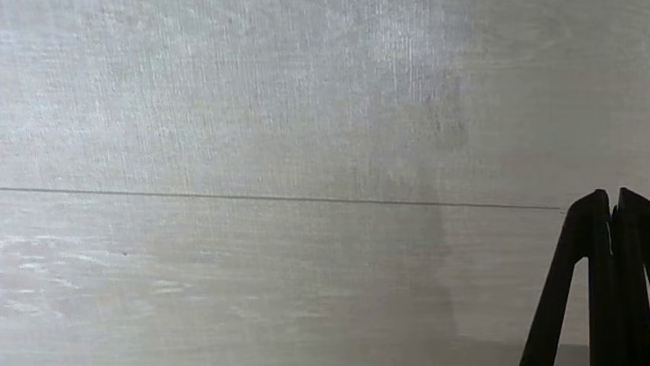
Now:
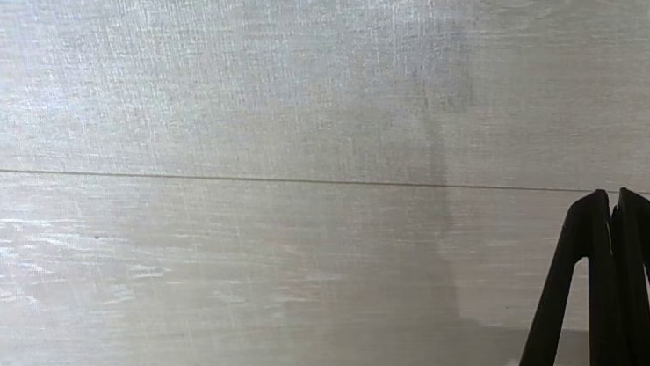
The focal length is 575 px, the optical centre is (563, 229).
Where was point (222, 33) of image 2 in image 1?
[254, 64]
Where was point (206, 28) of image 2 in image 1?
[240, 59]
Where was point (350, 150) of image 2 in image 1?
[367, 171]
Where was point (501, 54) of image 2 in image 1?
[508, 82]
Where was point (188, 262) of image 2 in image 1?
[209, 278]
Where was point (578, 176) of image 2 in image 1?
[578, 195]
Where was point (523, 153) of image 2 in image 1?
[527, 173]
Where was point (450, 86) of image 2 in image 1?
[460, 112]
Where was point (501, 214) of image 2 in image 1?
[507, 231]
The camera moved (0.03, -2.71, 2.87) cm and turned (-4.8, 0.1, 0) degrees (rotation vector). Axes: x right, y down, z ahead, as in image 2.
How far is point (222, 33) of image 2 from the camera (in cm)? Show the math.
In image 1: (254, 64)
Lens distortion: small
With the camera's turn undone = (254, 64) rotated by (4.8, -0.1, 0) degrees = (244, 10)
Disparity in y = 10 − 33 = -23 px
Pixels from centre = 10 − 229 = -219 px
Depth = (focal length × move down − pixels from centre × move ahead) ÷ disparity = (575 × (-2.71) − (-219) × 2.87) ÷ (-23) = (-1558.25 − (-628.53)) ÷ (-23) = -929.72 ÷ (-23) = 40.4 cm
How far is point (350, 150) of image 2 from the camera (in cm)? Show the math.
In image 1: (367, 171)
Lens distortion: small
With the camera's turn undone = (367, 171) rotated by (4.8, -0.1, 0) degrees = (363, 122)
Disparity in y = 122 − 150 = -28 px
Pixels from centre = 122 − 229 = -107 px
Depth = (focal length × move down − pixels from centre × move ahead) ÷ disparity = (575 × (-2.71) − (-107) × 2.87) ÷ (-28) = (-1558.25 − (-307.09)) ÷ (-28) = -1251.16 ÷ (-28) = 44.7 cm
